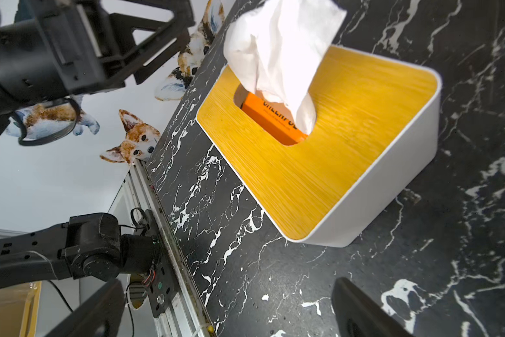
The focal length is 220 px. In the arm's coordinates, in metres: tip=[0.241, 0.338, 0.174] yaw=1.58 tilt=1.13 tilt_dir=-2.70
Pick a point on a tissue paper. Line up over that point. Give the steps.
Tissue paper: pixel (280, 38)
Going straight down, the gripper lands at: (345, 292)
Gap right in the image ≈ 0.037 m, ignoring height (the point only appears left of the landing spot because of the viewpoint)
Gap up in the image ≈ 0.133 m
Image right, in the arm's axes = (cos(yaw), sin(yaw)) = (cos(1.58), sin(1.58)) = (-0.009, 1.000)
Image up, in the arm's axes = (-sin(yaw), cos(yaw)) = (-1.000, -0.009)
Move = gap right × image right + gap up × image up = 0.037 × (-0.009, 1.000) + 0.133 × (-1.000, -0.009) = (-0.133, 0.036) m
New position = tip + move = (0.241, 0.338) + (-0.133, 0.036) = (0.108, 0.374) m
Length of the move = √((-0.133)² + 0.036²) = 0.138 m
Lined up before moving (within 0.02 m)? 0.138 ≥ 0.02, so no
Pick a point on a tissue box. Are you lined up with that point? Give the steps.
Tissue box: pixel (322, 184)
Going straight down, the gripper lands at: (345, 292)
Gap right in the image ≈ 0.028 m, ignoring height (the point only appears left of the landing spot because of the viewpoint)
Gap up in the image ≈ 0.059 m
Image right, in the arm's axes = (cos(yaw), sin(yaw)) = (cos(1.58), sin(1.58)) = (-0.009, 1.000)
Image up, in the arm's axes = (-sin(yaw), cos(yaw)) = (-1.000, -0.009)
Move = gap right × image right + gap up × image up = 0.028 × (-0.009, 1.000) + 0.059 × (-1.000, -0.009) = (-0.059, 0.027) m
New position = tip + move = (0.241, 0.338) + (-0.059, 0.027) = (0.182, 0.365) m
Length of the move = √((-0.059)² + 0.027²) = 0.065 m
Lined up (within 0.02 m)? 0.065 ≥ 0.02, so no
